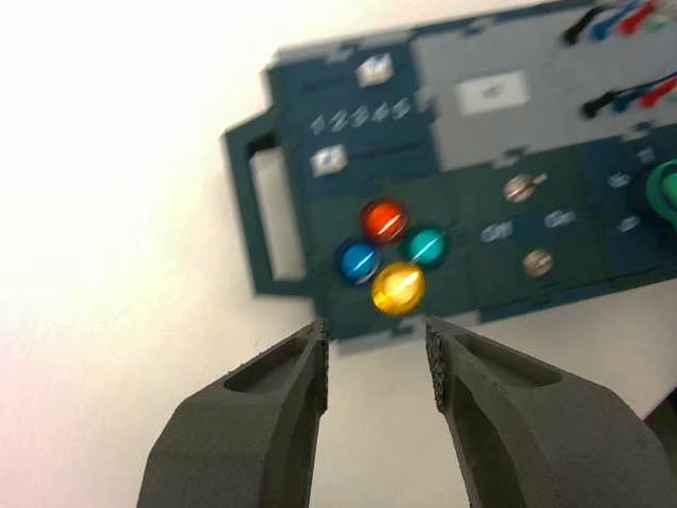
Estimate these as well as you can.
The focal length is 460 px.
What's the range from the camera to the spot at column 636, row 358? 40.4 cm
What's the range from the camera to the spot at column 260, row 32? 42.2 cm
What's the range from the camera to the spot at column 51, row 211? 40.5 cm
